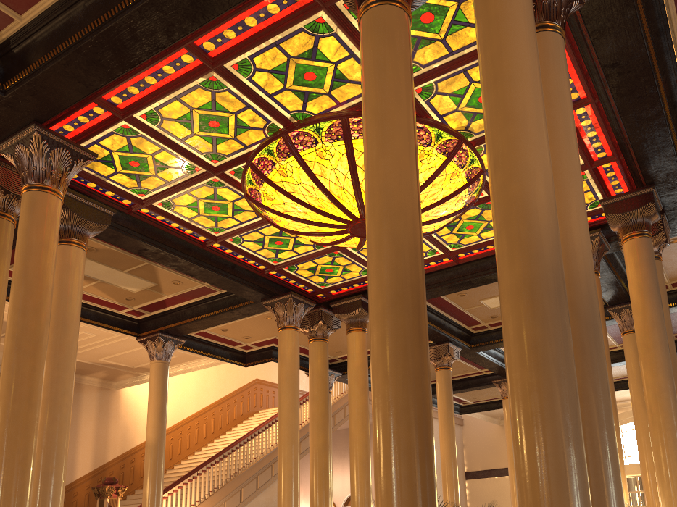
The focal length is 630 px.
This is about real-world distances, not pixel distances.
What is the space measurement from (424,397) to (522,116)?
1632mm

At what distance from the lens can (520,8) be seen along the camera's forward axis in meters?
3.89

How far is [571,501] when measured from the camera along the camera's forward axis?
2.69m

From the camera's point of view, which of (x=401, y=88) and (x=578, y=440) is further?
(x=401, y=88)

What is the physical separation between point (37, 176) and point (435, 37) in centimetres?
398

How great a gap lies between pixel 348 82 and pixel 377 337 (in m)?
3.57

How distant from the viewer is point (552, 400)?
2.89 metres

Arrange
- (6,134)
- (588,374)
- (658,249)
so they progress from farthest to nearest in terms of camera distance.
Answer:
(658,249), (6,134), (588,374)

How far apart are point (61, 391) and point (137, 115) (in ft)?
9.80

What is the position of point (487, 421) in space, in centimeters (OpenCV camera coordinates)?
(600, 661, 2407)

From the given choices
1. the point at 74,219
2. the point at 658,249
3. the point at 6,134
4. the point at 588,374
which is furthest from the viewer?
the point at 658,249

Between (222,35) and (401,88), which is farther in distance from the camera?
(222,35)

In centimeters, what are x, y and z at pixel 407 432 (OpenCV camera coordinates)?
(38, 96, 329)

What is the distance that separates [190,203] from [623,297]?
765 centimetres

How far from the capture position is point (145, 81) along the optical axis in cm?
649

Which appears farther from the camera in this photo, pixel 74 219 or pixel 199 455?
pixel 199 455

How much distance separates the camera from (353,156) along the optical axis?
7.01 meters

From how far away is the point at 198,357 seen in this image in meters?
15.3

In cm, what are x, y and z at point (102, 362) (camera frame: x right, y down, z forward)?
(-564, 264, 1548)

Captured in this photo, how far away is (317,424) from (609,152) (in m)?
6.15

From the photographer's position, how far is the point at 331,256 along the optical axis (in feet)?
32.8

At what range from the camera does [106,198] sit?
8356mm

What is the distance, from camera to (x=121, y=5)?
17.7 feet
